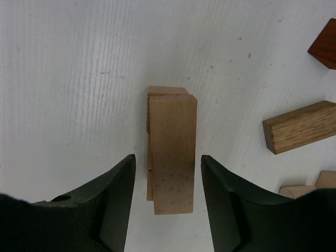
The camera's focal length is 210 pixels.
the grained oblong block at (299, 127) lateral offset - 110 millimeters right
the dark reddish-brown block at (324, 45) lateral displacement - 122 millimeters right
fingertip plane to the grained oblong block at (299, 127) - 31 millimeters
